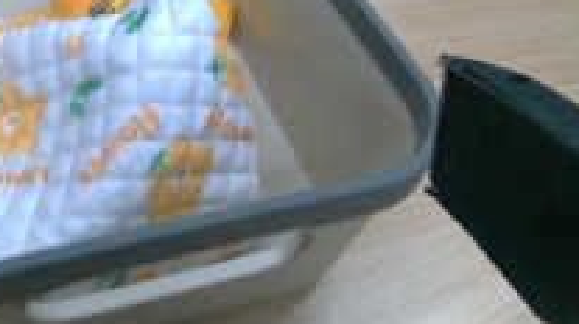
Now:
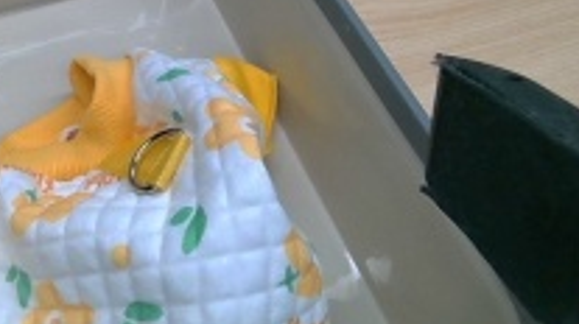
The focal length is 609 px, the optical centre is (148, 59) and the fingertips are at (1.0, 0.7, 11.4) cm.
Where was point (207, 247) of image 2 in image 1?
[147, 29]
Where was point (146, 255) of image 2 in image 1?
[95, 42]
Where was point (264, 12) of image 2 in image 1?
out of view
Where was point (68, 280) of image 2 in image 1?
[27, 77]
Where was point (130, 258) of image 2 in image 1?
[81, 46]
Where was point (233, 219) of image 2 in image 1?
[172, 12]
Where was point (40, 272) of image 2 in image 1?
[4, 75]
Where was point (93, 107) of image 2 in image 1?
out of view
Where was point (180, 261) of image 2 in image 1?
[123, 41]
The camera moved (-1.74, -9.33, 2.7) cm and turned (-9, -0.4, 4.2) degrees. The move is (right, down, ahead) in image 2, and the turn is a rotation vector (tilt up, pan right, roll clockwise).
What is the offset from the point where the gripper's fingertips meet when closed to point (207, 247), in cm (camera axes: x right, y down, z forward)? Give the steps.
Match in image 1: (147, 29)
Lens distortion: small
With the camera's turn undone = (147, 29) rotated by (9, 0.4, -4.2) degrees = (145, -68)
Parallax in y = -68 - 247 = -315 px
Pixels from centre = -68 - 59 = -127 px
Depth = (focal length * move down - pixels from centre * move ahead) / parallax = (609 * (-9.33) - (-127) * 2.7) / (-315) = (-5681.97 - (-342.9)) / (-315) = -5339.07 / (-315) = 16.9 cm
Right of the camera = (x - centre x) * depth / focal length = (207 - 148) * 16.9 / 609 = 1.6 cm
Down from the camera = (y - centre y) * depth / focal length = (247 - 59) * 16.9 / 609 = 5.2 cm
From the fingertips = (right, down, depth) - fingertips = (1.6, 5.2, 16.9) - (1.0, 0.7, 11.4) = (0.6, 4.5, 5.5) cm
Between the fingers? no
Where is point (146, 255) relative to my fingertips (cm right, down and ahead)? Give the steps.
Match in image 1: (95, 42)
Lens distortion: small
With the camera's turn undone = (95, 42) rotated by (9, 0.4, -4.2) degrees = (94, -51)
Parallax in y = -51 - 255 = -306 px
Pixels from centre = -51 - 59 = -110 px
Depth = (focal length * move down - pixels from centre * move ahead) / parallax = (609 * (-9.33) - (-110) * 2.7) / (-306) = (-5681.97 - (-297)) / (-306) = -5384.97 / (-306) = 17.6 cm
Right of the camera = (x - centre x) * depth / focal length = (146 - 148) * 17.6 / 609 = -0.1 cm
Down from the camera = (y - centre y) * depth / focal length = (255 - 59) * 17.6 / 609 = 5.7 cm
From the fingertips = (right, down, depth) - fingertips = (-0.1, 5.7, 17.6) - (1.0, 0.7, 11.4) = (-1.1, 5.0, 6.2) cm
Between the fingers? no
